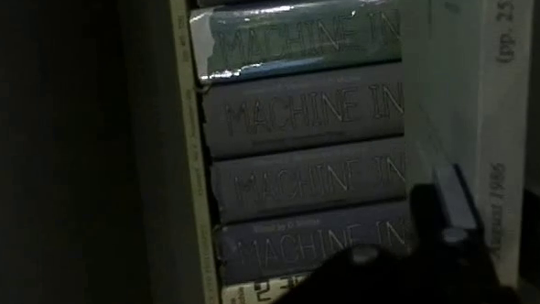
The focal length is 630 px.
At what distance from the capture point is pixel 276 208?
1.251 feet

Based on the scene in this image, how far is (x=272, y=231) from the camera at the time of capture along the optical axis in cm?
38.5

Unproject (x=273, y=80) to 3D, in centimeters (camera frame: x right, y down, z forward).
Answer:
(0.3, -4.1, 36.2)

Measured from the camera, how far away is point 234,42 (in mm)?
356

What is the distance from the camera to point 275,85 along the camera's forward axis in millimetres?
361

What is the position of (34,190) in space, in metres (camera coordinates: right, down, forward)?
(-0.133, 0.021, 0.388)

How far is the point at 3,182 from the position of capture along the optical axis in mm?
358

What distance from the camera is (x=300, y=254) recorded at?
1.268 ft

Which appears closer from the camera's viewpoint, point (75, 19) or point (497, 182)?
point (497, 182)

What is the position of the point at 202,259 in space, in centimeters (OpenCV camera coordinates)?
(-3.9, 6.5, 39.4)

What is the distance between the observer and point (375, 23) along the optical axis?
343 mm

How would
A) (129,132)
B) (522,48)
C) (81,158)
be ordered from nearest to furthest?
(522,48), (81,158), (129,132)

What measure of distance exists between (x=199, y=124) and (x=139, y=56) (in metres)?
0.19

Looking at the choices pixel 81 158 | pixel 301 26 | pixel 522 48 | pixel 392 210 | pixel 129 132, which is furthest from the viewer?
pixel 129 132

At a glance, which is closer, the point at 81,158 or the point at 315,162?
the point at 315,162

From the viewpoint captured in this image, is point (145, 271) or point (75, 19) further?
point (145, 271)

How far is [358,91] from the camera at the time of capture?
353 mm

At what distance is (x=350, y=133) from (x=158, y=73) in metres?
0.23

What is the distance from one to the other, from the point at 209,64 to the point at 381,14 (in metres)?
0.10

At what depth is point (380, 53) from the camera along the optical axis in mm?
347

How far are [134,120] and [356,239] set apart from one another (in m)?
0.25

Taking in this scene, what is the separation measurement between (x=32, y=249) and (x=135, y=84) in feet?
0.64

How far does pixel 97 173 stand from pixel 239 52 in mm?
176
